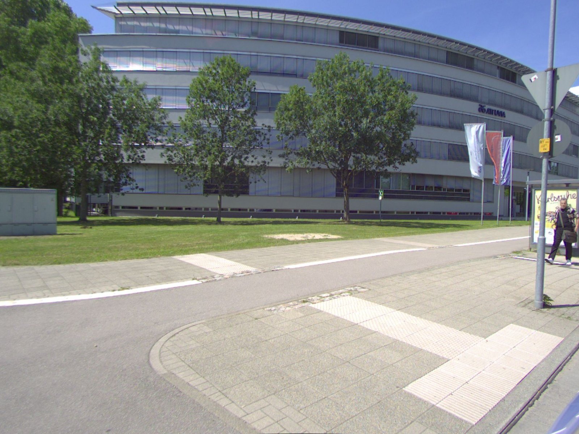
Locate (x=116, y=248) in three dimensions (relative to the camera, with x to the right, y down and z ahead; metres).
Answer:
(-4.62, 0.80, 9.80)

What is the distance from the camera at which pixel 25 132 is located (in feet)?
67.7

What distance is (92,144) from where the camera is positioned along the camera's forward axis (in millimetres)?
27616

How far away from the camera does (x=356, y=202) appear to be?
3520cm

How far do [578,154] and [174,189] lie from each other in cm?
5932

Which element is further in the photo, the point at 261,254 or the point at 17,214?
the point at 17,214

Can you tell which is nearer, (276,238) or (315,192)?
(276,238)

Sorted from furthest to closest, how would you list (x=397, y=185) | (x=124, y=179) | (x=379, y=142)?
(x=397, y=185)
(x=124, y=179)
(x=379, y=142)

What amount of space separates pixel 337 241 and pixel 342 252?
235 cm

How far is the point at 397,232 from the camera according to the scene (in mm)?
17161

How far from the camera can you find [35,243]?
10.7 metres

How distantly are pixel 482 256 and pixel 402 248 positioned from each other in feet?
7.36

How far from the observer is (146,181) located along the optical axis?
33.8 metres

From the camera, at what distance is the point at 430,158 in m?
36.6

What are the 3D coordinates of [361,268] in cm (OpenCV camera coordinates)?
(160, 109, 787)

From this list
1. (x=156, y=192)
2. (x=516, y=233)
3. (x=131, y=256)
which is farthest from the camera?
(x=156, y=192)

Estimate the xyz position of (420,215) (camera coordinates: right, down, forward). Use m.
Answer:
(13.74, -0.19, 37.19)

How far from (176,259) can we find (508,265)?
791cm

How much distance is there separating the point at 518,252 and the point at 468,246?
64.1 inches

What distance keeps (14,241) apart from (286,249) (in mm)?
8519

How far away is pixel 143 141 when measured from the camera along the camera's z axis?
23331mm

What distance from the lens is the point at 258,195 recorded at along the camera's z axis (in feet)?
111

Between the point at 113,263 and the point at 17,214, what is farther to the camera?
the point at 17,214
